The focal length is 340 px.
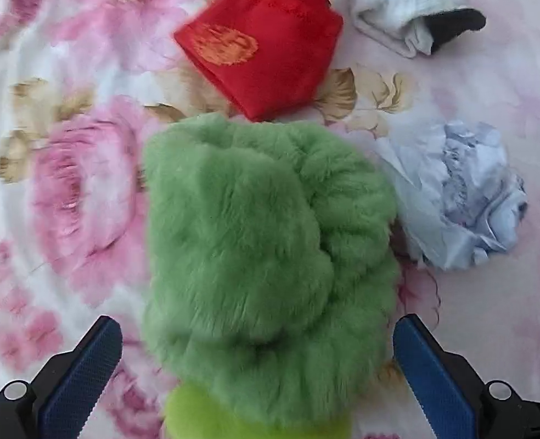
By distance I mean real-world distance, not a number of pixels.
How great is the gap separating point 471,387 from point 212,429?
82 mm

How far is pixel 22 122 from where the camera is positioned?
0.553 ft

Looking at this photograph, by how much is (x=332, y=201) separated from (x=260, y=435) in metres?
0.081

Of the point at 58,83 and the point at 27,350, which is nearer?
the point at 27,350

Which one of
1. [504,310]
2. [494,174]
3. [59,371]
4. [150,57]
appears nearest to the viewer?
[59,371]

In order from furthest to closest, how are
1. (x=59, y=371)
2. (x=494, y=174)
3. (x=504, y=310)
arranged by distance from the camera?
1. (x=504, y=310)
2. (x=494, y=174)
3. (x=59, y=371)

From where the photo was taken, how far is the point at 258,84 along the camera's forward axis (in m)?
0.144

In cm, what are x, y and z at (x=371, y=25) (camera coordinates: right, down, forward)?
(5.8, -11.0, 16.2)

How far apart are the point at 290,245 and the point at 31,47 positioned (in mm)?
243

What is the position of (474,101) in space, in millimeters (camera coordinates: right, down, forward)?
(119, -68, 161)

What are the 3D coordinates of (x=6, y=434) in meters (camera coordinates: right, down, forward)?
(-0.053, 0.044, 0.042)

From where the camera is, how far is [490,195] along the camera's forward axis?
0.340 feet

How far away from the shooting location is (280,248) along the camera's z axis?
91 mm

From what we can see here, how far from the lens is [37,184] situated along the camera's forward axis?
159mm

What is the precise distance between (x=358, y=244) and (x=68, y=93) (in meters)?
0.186

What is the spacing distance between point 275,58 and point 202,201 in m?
0.092

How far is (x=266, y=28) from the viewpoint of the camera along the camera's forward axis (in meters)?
0.141

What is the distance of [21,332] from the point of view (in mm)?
143

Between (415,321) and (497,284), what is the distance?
2.98 inches

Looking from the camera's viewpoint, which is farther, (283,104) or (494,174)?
(283,104)

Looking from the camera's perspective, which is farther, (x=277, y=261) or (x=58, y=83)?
(x=58, y=83)

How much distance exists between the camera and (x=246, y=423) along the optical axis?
0.093m

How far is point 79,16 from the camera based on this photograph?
18.4 centimetres
